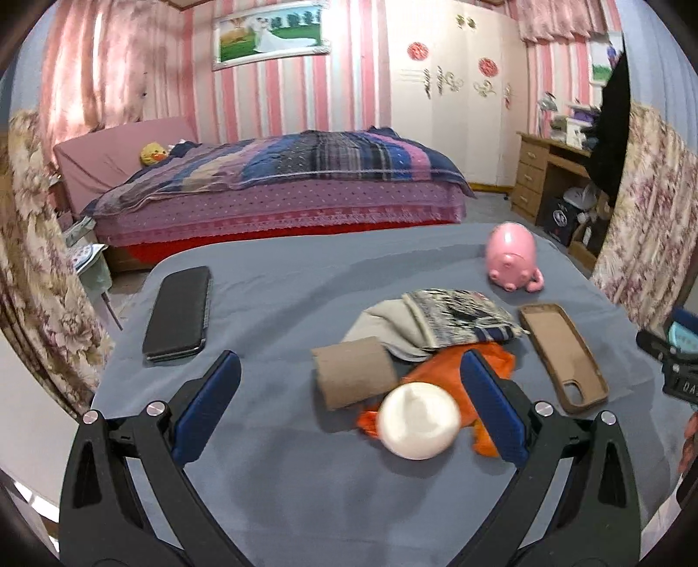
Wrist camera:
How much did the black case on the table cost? I can't tell its price from the photo.
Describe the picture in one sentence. A wide-angle view shows a gripper over a grey-covered table with assorted objects on it, in a bedroom with a bed, striped walls and a white wardrobe.
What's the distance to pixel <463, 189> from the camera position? 112 cm
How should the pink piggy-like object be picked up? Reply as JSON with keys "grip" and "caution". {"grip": "close gently around the sides of its rounded body", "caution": "avoid squeezing hard or dropping it, as it may be fragile"}
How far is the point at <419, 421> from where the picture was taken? 16 cm
